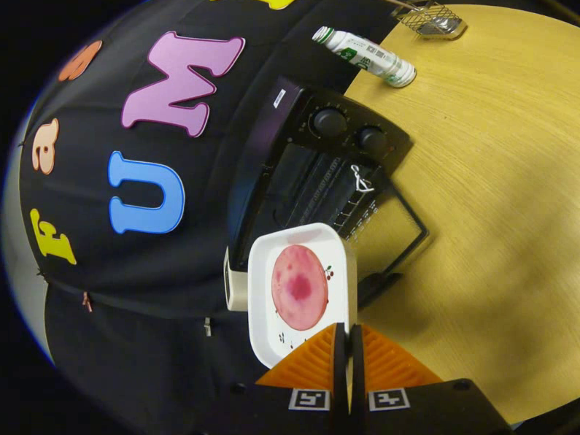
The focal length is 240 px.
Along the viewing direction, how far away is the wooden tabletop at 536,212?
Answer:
about 0.137 m
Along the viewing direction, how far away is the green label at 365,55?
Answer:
about 0.282 m
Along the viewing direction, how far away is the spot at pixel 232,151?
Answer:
about 0.686 m
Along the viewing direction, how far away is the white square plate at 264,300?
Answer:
about 0.230 m
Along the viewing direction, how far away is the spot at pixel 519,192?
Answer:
about 0.157 m
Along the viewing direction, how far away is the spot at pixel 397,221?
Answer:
about 0.311 m
